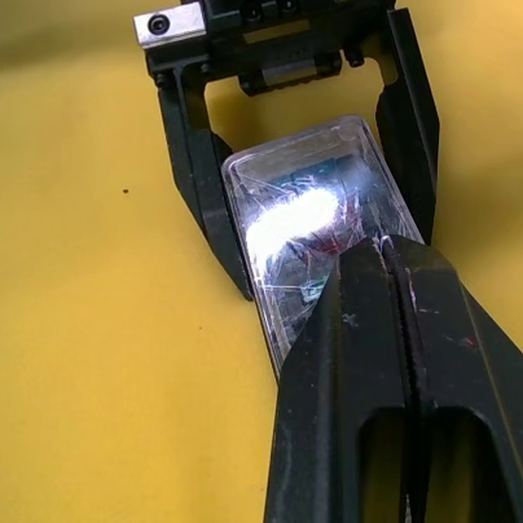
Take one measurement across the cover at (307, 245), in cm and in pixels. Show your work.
Actual span ≈ 4.0 cm
Opposite edges: (249, 265), (408, 212)
Apparent span = √((408 − 249)² + (265 − 212)²) = 168 px
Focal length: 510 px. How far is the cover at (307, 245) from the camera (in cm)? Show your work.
Distance = focal length × actual span / apparent span = 510 × 4.0 / 168 = 12.1 cm
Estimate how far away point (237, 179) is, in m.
0.125
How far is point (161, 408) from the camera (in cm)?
13.0
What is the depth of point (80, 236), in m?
0.157
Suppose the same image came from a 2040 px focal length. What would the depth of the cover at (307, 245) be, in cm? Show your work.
Distance = focal length × actual span / apparent span = 2040 × 4.0 / 168 = 48.6 cm
